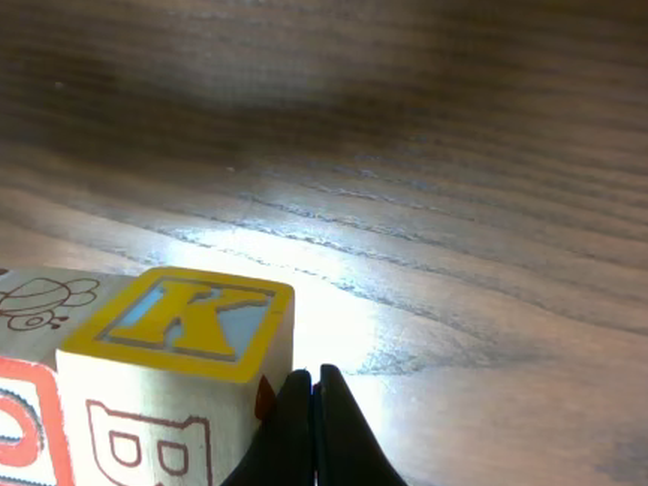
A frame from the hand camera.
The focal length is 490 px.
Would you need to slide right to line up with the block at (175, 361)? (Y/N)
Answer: N
